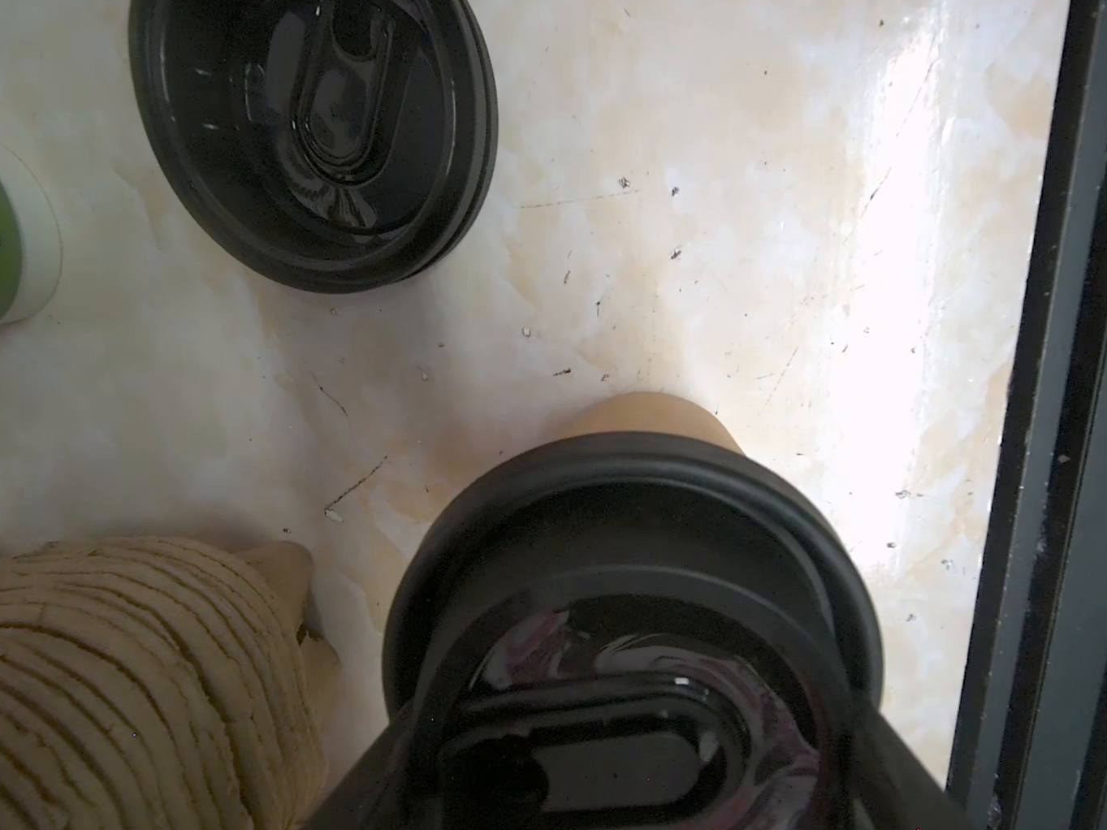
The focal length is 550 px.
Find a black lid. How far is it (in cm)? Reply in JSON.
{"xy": [316, 91], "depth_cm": 15.3}
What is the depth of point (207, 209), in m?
0.15
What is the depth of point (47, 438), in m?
0.21
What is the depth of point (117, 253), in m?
0.19
